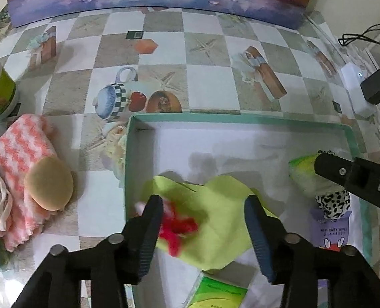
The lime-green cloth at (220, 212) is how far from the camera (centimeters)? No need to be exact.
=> 18 centimetres
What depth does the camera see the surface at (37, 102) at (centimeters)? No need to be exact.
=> 21 centimetres
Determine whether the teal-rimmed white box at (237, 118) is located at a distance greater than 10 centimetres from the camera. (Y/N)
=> Y
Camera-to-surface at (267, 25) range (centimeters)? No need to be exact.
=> 32 centimetres
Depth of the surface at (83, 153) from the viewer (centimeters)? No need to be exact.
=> 20 centimetres
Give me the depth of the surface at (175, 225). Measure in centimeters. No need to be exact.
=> 17 centimetres
